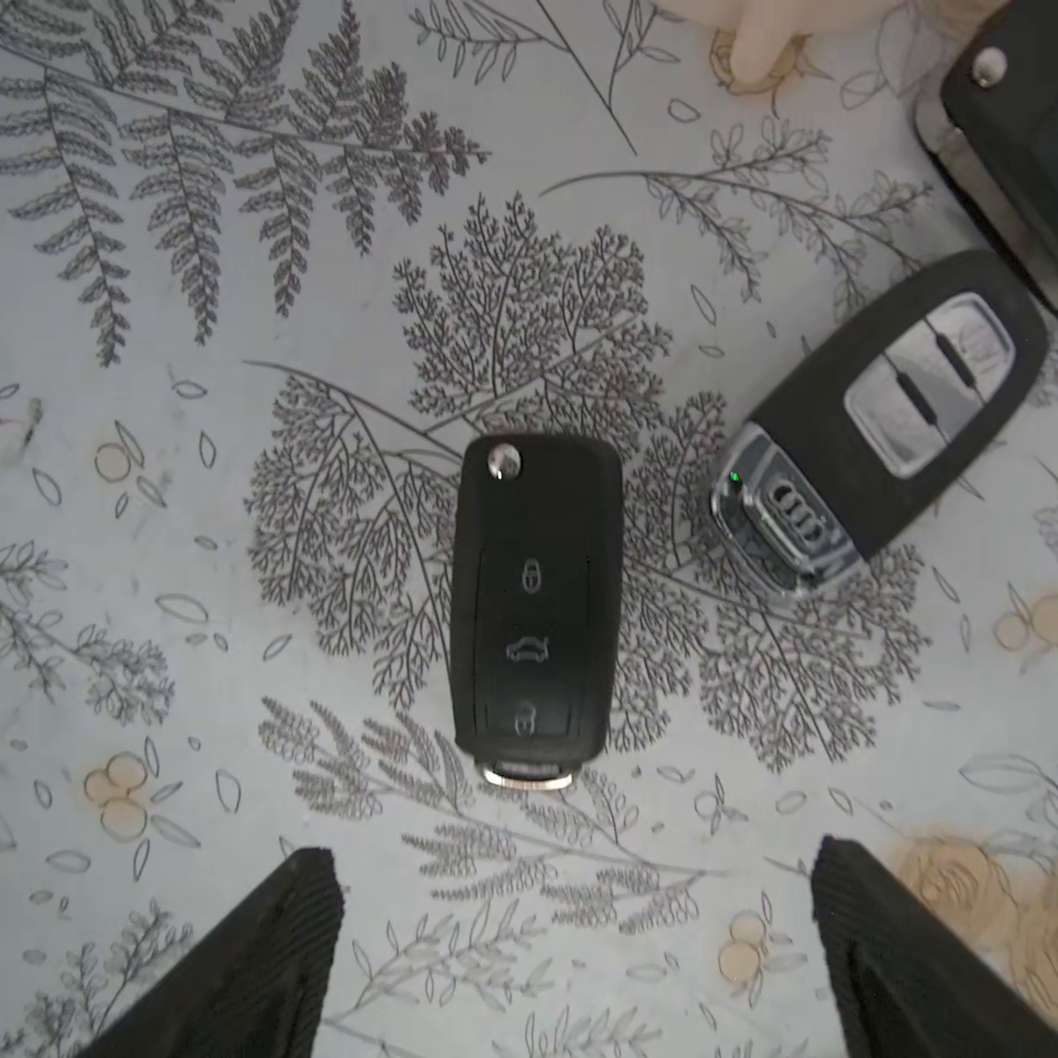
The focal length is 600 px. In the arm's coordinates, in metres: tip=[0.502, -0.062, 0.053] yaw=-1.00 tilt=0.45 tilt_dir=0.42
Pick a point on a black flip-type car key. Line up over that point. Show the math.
Black flip-type car key: pixel (535, 578)
Going straight down, the gripper lands at: (554, 770)
Error right in the picture: about -0.004 m
Error up in the picture: about 0.042 m
Picture right, in the arm's axes = (cos(yaw), sin(yaw)) = (cos(-1.00), sin(-1.00)) = (0.540, -0.841)
Picture up, in the arm's axes = (-sin(yaw), cos(yaw)) = (0.841, 0.540)
Move = error right * picture right + error up * picture up = -0.004 * (0.540, -0.841) + 0.042 * (0.841, 0.540) = (0.033, 0.026) m
New position = tip + move = (0.502, -0.062) + (0.033, 0.026) = (0.535, -0.036) m
Length of the move = sqrt(0.033^2 + 0.026^2) = 0.042 m
Lined up to begin with (within 0.02 m)? 0.042 >= 0.02, so no
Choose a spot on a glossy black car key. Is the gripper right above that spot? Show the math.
Glossy black car key: pixel (1046, 134)
Going straight down, the gripper lands at: (554, 770)
Error right in the picture: about 0.098 m
Error up in the picture: about 0.125 m
Picture right, in the arm's axes = (cos(yaw), sin(yaw)) = (cos(-1.00), sin(-1.00)) = (0.540, -0.841)
Picture up, in the arm's axes = (-sin(yaw), cos(yaw)) = (0.841, 0.540)
Move = error right * picture right + error up * picture up = 0.098 * (0.540, -0.841) + 0.125 * (0.841, 0.540) = (0.158, -0.015) m
New position = tip + move = (0.502, -0.062) + (0.158, -0.015) = (0.660, -0.077) m
Length of the move = sqrt(0.158^2 + (-0.015)^2) = 0.159 m
Lined up (within 0.02 m)? 0.159 >= 0.02, so no
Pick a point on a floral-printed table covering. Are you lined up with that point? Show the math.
Floral-printed table covering: pixel (147, 273)
Going straight down, the gripper lands at: (554, 770)
Error right in the picture: about -0.085 m
Error up in the picture: about 0.101 m
Picture right, in the arm's axes = (cos(yaw), sin(yaw)) = (cos(-1.00), sin(-1.00)) = (0.540, -0.841)
Picture up, in the arm's axes = (-sin(yaw), cos(yaw)) = (0.841, 0.540)
Move = error right * picture right + error up * picture up = -0.085 * (0.540, -0.841) + 0.101 * (0.841, 0.540) = (0.039, 0.126) m
New position = tip + move = (0.502, -0.062) + (0.039, 0.126) = (0.541, 0.064) m
Length of the move = sqrt(0.039^2 + 0.126^2) = 0.132 m
Lined up (within 0.02 m)? 0.132 >= 0.02, so no
